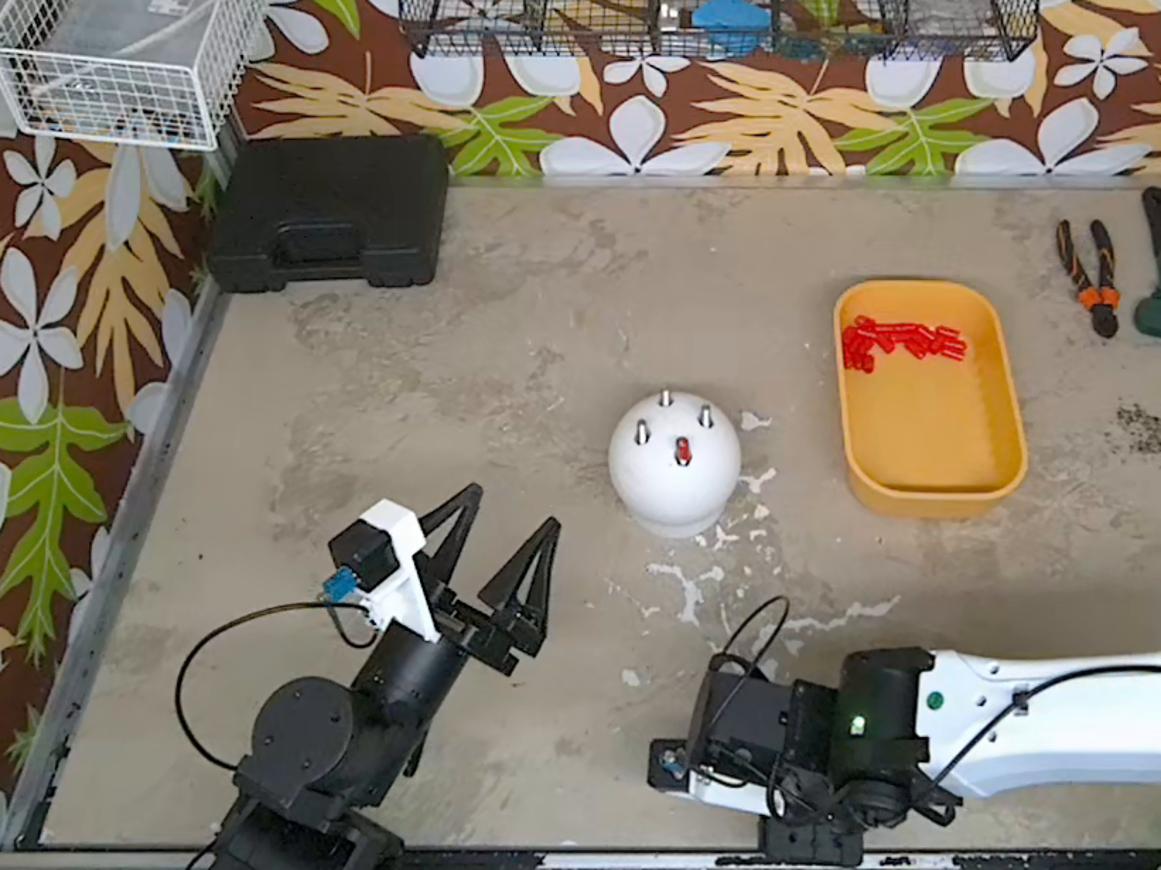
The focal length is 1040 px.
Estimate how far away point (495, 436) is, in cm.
101.4
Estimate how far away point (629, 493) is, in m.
0.902
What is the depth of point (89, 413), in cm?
96.4
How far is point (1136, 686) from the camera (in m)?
0.490
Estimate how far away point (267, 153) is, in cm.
118.5
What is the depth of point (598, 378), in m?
1.063
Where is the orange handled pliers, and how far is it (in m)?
(1102, 300), 1.109 m
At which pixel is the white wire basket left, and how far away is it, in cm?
(137, 7), 87.0 cm
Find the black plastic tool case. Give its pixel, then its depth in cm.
(371, 210), 120.4 cm
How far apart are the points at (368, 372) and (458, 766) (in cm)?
40.6
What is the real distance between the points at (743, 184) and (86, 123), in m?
0.695
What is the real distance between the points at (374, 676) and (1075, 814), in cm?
54.9
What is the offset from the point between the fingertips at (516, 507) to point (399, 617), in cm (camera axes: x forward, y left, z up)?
-7.4, 6.2, -5.4
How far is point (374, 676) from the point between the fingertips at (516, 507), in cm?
14.1
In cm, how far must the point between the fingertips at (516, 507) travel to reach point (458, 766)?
25.5
